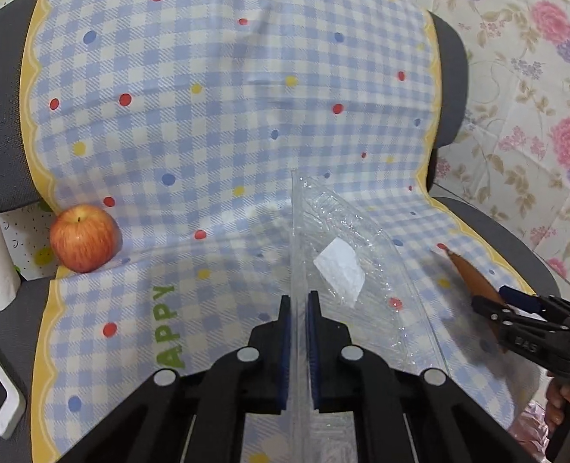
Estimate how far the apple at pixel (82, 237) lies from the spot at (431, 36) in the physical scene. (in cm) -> 56.4 centimeters
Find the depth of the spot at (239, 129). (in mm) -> 271 millimeters
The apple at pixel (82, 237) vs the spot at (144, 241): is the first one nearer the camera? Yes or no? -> Yes
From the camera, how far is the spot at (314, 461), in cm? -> 10.0 centimeters
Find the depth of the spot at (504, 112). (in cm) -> 38.3 centimeters
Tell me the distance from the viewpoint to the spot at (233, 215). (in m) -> 0.337 meters
